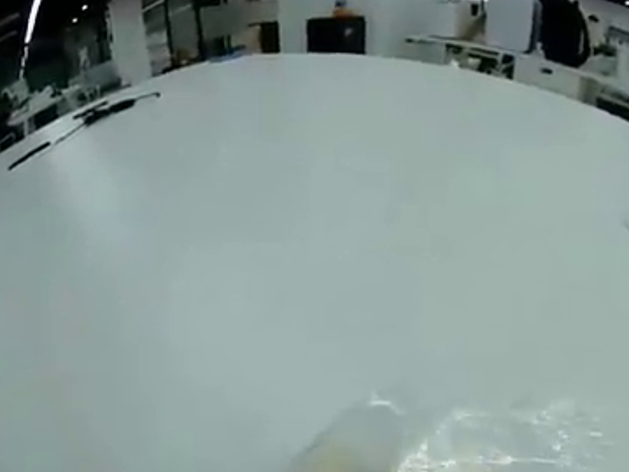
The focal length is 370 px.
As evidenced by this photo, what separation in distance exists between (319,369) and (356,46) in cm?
221.0

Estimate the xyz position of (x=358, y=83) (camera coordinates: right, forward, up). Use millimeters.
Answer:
(77, 684, 304)

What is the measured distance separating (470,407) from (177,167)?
0.374m

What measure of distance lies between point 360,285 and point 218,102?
1.909 feet

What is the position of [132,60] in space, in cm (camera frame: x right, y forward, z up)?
(-272.1, 455.4, 267.0)

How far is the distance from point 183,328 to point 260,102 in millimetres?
506

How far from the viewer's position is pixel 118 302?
8.40 inches

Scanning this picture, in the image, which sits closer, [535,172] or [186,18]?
[535,172]

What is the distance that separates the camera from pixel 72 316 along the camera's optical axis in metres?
0.208

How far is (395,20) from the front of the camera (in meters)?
1.933

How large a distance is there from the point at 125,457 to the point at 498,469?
0.158 metres

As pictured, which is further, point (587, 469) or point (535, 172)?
point (535, 172)

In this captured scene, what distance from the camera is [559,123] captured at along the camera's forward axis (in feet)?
1.571

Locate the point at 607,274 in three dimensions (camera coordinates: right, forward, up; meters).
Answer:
(0.195, 0.191, -0.018)

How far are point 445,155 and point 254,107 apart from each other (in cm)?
35.0

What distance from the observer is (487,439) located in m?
0.118

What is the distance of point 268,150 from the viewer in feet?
1.307

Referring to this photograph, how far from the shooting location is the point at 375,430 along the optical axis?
0.428ft

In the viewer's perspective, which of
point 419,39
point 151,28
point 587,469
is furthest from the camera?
point 151,28

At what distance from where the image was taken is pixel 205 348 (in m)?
0.176

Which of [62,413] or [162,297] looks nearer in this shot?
[62,413]

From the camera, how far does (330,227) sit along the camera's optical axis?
0.256 m

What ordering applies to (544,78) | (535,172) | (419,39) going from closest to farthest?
(535,172)
(544,78)
(419,39)
